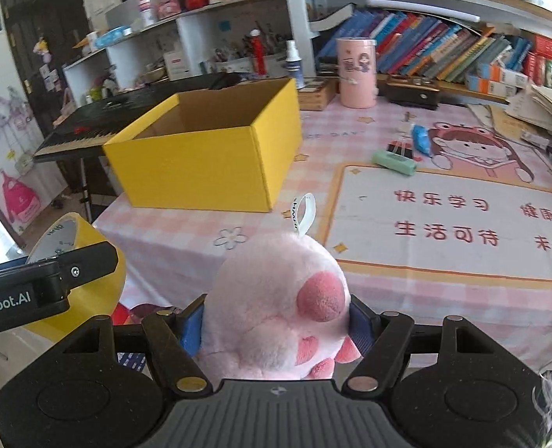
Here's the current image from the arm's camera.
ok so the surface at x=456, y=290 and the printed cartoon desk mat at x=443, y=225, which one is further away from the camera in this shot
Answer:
printed cartoon desk mat at x=443, y=225
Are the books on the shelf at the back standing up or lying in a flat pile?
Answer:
Most of them are standing up in a row, with some leaning.
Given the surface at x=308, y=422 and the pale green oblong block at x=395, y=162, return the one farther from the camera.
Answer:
pale green oblong block at x=395, y=162
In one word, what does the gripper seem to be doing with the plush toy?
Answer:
Holding
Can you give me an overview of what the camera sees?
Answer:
A black gripper is holding a pink and white plush toy in front of a table with a patterned cloth. On the table are a yellow box, a pink cylindrical container and a few small items. Behind them is a shelf with a row of books, and a keyboard instrument stands off to the left.
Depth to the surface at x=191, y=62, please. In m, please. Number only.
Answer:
0.871
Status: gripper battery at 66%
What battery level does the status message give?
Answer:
66%
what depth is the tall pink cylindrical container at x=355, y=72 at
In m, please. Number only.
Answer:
0.558
